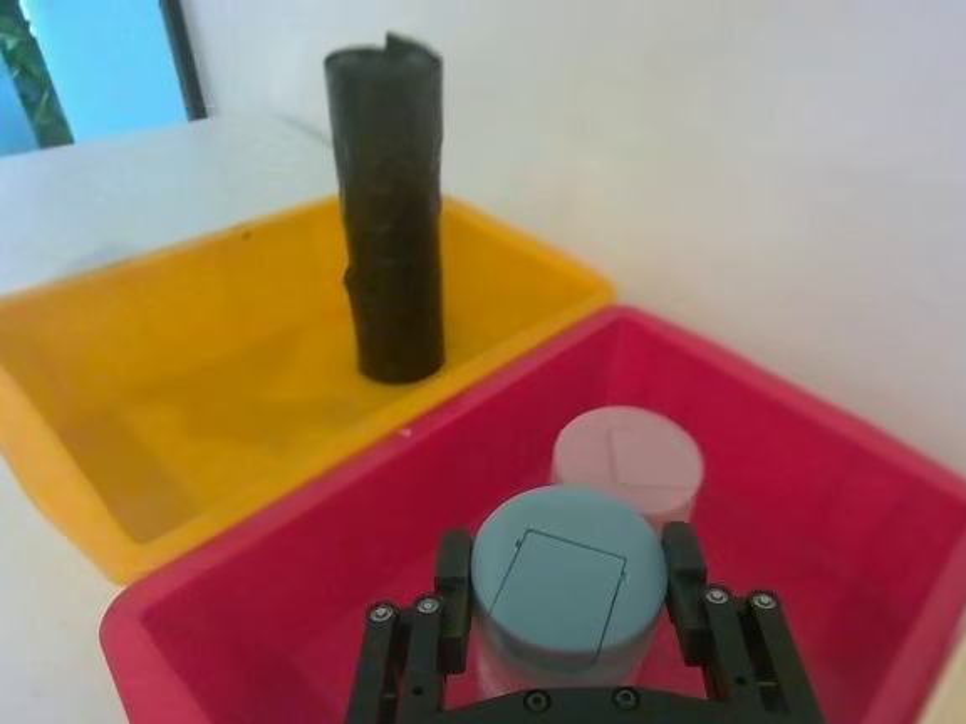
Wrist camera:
Set the gripper width for the plain black roll: how wide is it? Give it in cm. Answer: 4.4cm.
Judging from the image, how far is the red bin seen at x=805, y=451 from the pale pink cylinder seen at x=624, y=470? Give it in cm. Answer: 9.9cm.
Tell me which of the red bin and the grey-lidded cylinder seen at x=560, y=579 is more distant from the lens. Answer: The red bin.
How much length does the plain black roll have? Give it in cm. Answer: 16.2cm.
What's the distance to the pale pink cylinder seen at x=624, y=470 from the camera position? Give it in cm. Answer: 21.5cm.
